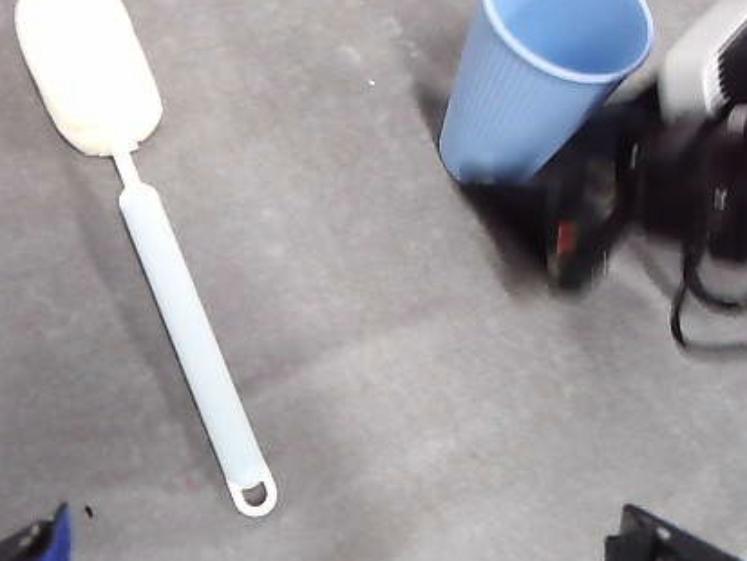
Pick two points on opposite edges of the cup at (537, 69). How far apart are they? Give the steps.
True span ≈ 7.2 cm
Endpoints: (463, 49), (613, 91)
Apparent span = √((613 - 463)² + (91 - 49)²) = 156 px
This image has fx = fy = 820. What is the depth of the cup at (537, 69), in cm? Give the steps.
Distance = focal length × true span / apparent span = 820 × 7.2 / 156 = 37.8 cm
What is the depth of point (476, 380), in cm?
41.1
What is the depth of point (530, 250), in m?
0.452
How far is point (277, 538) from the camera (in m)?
0.359
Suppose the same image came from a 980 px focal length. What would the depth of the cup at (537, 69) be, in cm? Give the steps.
Distance = focal length × true span / apparent span = 980 × 7.2 / 156 = 45.2 cm
